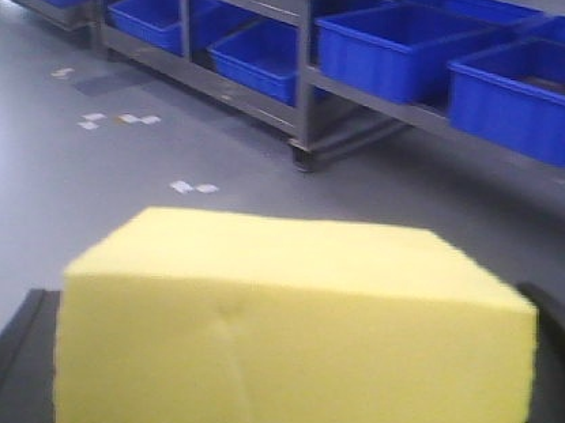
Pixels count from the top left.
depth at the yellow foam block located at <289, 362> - 8.4cm
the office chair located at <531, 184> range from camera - can't see any office chair
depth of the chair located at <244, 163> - not in the image
